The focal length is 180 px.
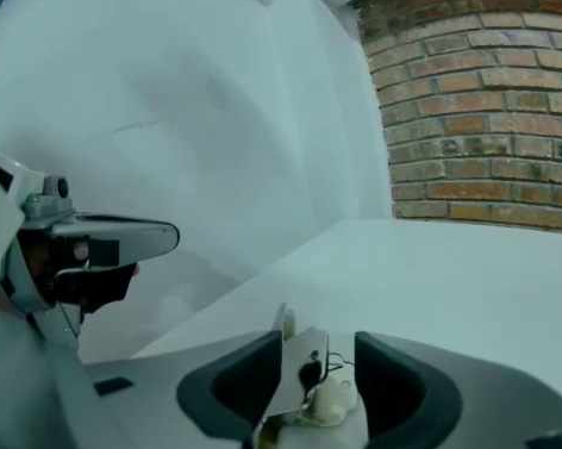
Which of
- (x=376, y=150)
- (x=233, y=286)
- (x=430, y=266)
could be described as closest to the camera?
(x=430, y=266)

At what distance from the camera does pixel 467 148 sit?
11.75 inches

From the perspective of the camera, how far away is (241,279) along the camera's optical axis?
393 mm

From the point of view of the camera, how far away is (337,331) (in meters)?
0.150

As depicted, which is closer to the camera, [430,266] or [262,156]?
[430,266]

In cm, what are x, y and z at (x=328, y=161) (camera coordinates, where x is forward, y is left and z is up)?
(43.5, -11.4, 16.1)

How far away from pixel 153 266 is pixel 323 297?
0.943 feet

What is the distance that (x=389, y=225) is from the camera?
328 millimetres

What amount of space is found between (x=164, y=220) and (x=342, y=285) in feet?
1.013

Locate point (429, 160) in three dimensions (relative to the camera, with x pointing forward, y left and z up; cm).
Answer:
(38.9, -40.1, 19.3)

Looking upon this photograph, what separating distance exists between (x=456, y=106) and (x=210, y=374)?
2.066 ft

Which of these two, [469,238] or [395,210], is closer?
[469,238]

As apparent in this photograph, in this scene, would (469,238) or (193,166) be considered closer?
(469,238)

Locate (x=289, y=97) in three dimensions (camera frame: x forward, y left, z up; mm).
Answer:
(447, -13, 348)

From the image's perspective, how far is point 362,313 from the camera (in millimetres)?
160

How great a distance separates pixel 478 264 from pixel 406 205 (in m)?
0.386

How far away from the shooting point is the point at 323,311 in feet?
0.605

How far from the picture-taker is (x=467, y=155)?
0.304 metres

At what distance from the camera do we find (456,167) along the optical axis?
0.335 meters

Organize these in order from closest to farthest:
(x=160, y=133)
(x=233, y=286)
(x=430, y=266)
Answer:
(x=430, y=266)
(x=160, y=133)
(x=233, y=286)

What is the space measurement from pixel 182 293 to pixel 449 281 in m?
0.420

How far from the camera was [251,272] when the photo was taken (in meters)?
0.411

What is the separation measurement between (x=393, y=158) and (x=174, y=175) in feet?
1.847
